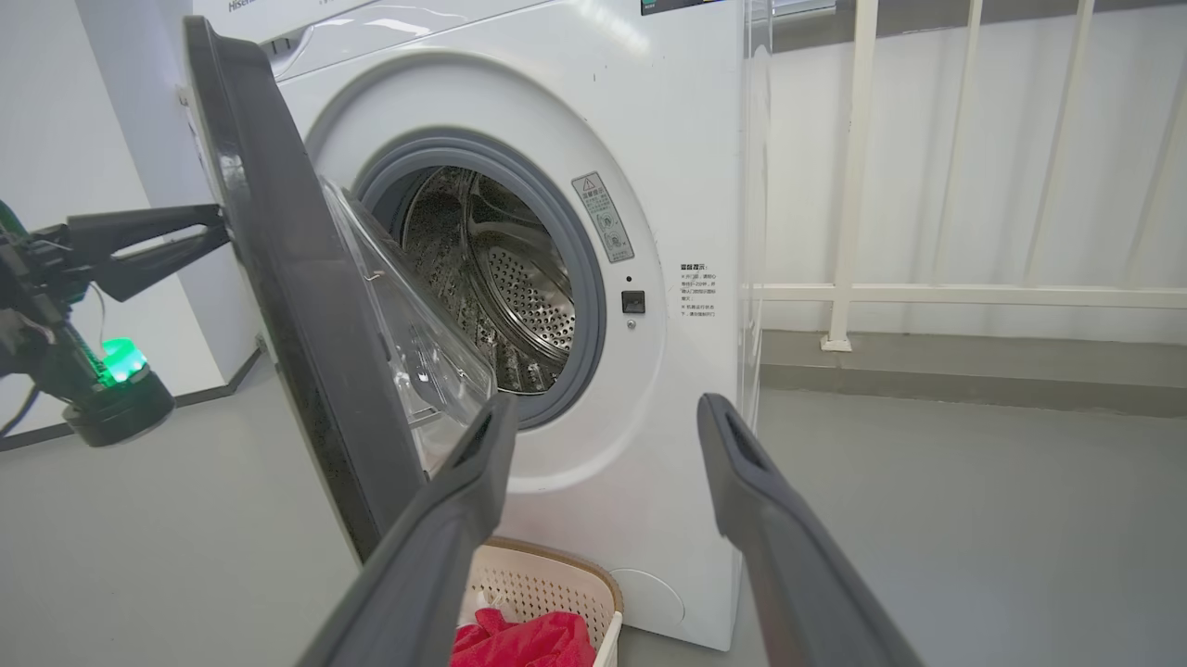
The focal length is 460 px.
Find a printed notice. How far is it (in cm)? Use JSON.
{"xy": [698, 279], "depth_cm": 38.7}
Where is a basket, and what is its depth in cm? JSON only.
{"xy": [545, 582], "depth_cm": 60.8}
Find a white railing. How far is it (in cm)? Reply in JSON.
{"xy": [842, 293], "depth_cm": 118.7}
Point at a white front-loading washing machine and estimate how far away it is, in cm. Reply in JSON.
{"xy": [538, 131], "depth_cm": 40.4}
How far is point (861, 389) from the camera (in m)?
1.143
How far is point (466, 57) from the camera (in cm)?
39.0
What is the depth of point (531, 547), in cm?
60.8
